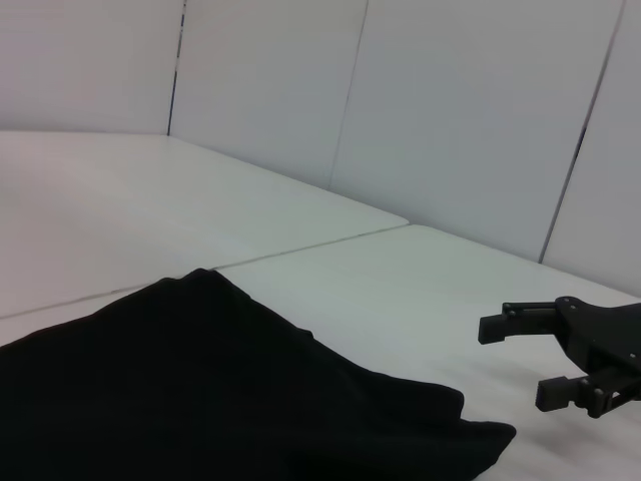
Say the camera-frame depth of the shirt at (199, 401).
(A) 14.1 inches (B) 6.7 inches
A
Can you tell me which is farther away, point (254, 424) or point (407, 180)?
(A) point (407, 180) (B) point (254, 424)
A
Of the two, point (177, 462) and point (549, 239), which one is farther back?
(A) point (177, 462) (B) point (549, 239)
B
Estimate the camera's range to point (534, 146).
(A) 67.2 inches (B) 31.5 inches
B
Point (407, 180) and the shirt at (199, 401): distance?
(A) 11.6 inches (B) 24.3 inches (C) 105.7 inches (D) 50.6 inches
B
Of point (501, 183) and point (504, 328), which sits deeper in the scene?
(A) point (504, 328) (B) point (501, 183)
B
